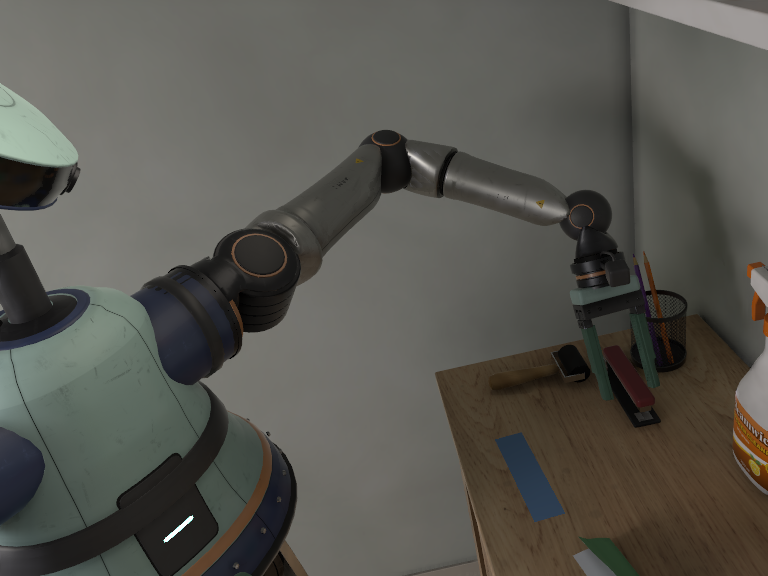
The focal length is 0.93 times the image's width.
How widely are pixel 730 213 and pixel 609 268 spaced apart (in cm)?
29.2

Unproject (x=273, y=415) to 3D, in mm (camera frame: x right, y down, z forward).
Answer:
(-234, 271, 1523)

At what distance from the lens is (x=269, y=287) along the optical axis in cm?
78.3

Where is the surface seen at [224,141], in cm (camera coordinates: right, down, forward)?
(-27.5, -25.3, 123.7)

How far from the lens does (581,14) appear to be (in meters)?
1.200

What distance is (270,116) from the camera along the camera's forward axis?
1.225 m

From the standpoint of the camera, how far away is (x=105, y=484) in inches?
25.45

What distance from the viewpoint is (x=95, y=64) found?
1.156m

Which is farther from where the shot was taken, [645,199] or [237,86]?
[645,199]

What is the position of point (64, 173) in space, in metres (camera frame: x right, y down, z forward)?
(-0.255, -0.091, 0.573)

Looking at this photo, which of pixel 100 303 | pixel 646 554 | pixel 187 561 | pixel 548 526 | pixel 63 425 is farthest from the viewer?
pixel 548 526

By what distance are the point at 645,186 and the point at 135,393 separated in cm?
99.4

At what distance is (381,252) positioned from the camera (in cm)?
136.9

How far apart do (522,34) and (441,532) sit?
1155 mm

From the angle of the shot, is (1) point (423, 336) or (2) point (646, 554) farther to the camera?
(1) point (423, 336)

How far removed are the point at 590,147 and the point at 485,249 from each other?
0.268 m

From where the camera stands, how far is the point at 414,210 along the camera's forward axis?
1335mm

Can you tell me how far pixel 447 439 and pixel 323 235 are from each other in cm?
86.2

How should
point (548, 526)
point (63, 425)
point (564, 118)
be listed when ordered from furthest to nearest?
point (564, 118) > point (548, 526) > point (63, 425)

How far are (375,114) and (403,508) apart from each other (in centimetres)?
93.6

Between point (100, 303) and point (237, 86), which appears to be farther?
point (237, 86)

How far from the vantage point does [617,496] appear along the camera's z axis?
35.37 inches

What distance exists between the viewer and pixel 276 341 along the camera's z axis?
1437 mm
